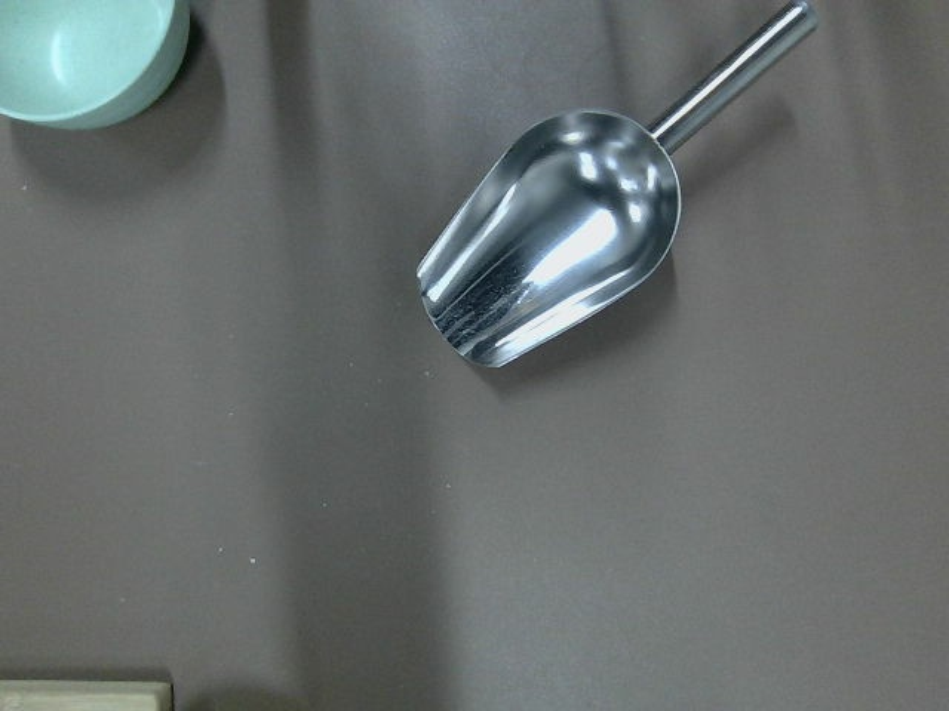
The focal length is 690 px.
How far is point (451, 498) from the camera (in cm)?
37.6
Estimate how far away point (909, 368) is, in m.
0.360
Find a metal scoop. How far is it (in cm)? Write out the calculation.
Pixel: (571, 221)
Edge pixels: (568, 112), (677, 221)
Size in pixels = √((677 - 568)² + (221 - 112)²) = 154 px
Real size ≈ 7.7 cm
Depth = focal length × real size / size in pixels = 690 × 7.7 / 154 = 34.5 cm
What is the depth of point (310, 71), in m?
0.400
